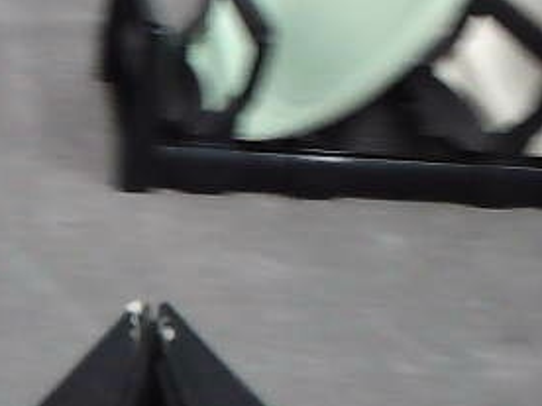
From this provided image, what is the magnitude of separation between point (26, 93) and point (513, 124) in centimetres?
23.9

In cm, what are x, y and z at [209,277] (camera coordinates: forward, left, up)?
(35.2, 2.4, -2.9)

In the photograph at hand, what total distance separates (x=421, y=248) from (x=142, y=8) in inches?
6.35

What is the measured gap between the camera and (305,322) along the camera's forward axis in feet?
1.13

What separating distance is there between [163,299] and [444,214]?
0.16 metres

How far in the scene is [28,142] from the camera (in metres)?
0.40

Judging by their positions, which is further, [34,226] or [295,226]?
[295,226]

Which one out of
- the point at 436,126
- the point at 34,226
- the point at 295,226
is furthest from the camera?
the point at 436,126

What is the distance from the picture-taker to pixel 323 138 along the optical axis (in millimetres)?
429

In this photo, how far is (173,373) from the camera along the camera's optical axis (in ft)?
0.35

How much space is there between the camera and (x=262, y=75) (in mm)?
383

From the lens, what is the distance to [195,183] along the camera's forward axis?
398 mm

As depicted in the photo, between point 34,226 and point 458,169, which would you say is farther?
point 458,169

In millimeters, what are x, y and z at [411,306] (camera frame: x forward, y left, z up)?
(370, -55, -41)

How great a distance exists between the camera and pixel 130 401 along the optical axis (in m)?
0.10

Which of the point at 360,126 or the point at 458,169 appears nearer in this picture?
the point at 458,169

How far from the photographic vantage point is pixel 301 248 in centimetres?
38.4

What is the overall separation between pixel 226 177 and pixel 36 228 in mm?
93

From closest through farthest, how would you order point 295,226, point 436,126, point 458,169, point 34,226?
point 34,226 → point 295,226 → point 458,169 → point 436,126

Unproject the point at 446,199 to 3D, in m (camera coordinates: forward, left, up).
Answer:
(0.444, -0.083, 0.002)

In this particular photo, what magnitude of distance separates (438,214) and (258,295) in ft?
0.40

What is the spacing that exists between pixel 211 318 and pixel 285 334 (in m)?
0.03

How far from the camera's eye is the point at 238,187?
407 millimetres
